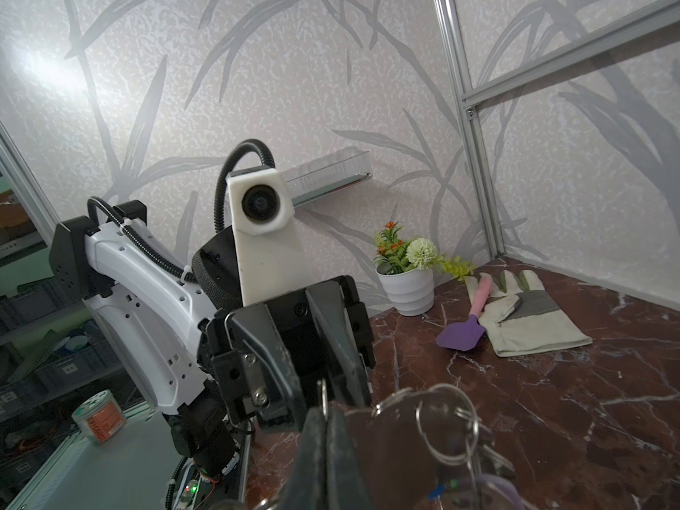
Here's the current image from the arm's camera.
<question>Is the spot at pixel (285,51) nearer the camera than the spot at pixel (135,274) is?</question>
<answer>No</answer>
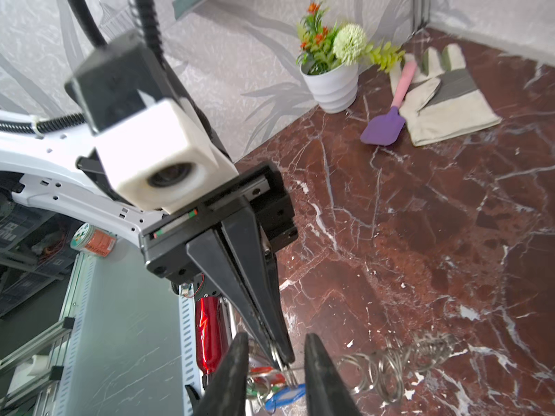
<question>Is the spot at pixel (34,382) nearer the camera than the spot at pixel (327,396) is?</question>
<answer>No</answer>
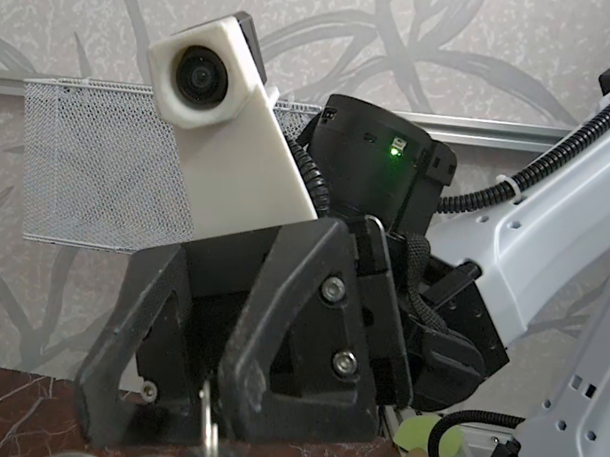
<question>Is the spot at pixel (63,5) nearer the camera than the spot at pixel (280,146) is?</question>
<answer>No</answer>
